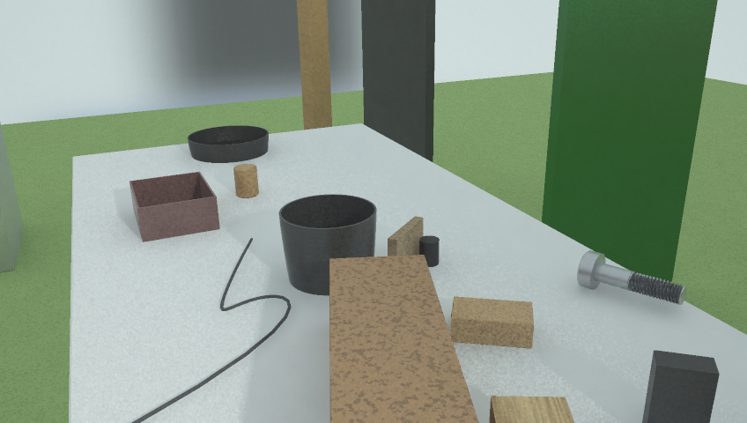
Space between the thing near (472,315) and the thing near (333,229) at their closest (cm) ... 10.7 centimeters
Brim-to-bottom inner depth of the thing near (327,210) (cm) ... 6.8 centimeters
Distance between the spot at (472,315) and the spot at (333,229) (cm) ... 15.8 centimeters
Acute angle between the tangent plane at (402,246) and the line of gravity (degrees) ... 0 deg
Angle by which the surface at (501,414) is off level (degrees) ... 0 deg
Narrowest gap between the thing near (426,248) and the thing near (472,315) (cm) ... 11.4 centimeters
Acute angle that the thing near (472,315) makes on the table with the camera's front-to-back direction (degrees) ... 79 deg
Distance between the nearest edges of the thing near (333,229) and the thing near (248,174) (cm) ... 23.6 centimeters
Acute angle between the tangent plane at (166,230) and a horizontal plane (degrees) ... 90 deg
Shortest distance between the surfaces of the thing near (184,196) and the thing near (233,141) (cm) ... 18.6 centimeters
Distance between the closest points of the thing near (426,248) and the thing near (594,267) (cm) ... 14.9 centimeters
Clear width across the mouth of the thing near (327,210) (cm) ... 9.7 centimeters
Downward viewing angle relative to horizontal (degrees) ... 21 deg
